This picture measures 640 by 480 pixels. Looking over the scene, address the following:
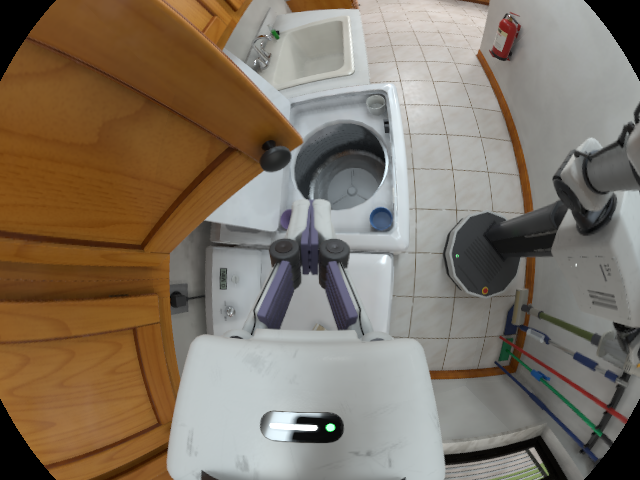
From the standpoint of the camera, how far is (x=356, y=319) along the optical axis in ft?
0.25

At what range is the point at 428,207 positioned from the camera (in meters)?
1.45

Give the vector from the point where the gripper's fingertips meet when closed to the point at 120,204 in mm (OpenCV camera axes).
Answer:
(-210, -30, 24)

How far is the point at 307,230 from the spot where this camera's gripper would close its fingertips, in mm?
23

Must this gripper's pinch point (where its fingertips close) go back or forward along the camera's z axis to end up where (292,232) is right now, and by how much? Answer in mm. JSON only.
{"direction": "back", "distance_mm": 24}

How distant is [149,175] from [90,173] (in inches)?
2.53

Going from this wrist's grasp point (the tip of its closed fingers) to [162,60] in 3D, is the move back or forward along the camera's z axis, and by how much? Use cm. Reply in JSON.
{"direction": "back", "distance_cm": 6.4}

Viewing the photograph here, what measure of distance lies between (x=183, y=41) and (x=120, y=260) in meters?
0.31

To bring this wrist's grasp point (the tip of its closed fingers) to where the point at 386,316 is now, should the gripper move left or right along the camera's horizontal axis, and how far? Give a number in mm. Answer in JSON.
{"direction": "right", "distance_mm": 217}

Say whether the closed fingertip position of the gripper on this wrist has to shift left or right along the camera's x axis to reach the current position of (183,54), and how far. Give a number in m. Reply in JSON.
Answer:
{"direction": "left", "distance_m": 0.078}

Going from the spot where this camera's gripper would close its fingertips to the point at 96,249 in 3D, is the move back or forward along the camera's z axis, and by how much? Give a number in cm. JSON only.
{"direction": "forward", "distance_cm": 3.6}

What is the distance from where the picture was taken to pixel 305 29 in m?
0.88

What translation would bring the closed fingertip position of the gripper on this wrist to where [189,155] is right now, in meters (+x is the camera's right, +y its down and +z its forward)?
(-0.120, -0.072, 0.033)

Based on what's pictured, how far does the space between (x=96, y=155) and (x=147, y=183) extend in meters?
0.07

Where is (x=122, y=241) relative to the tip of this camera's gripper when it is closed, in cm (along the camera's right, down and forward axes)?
(-26.7, 1.1, 7.2)

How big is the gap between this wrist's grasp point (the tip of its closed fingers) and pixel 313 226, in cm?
2.0

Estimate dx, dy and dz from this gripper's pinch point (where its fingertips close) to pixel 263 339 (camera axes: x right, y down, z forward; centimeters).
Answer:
(-1.1, 3.8, -7.9)

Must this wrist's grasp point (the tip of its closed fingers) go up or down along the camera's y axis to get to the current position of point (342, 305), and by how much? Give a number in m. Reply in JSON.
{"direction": "down", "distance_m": 0.034}

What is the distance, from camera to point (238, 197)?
0.59 m

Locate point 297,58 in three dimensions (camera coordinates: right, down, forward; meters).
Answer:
(-0.150, -1.208, 1.070)
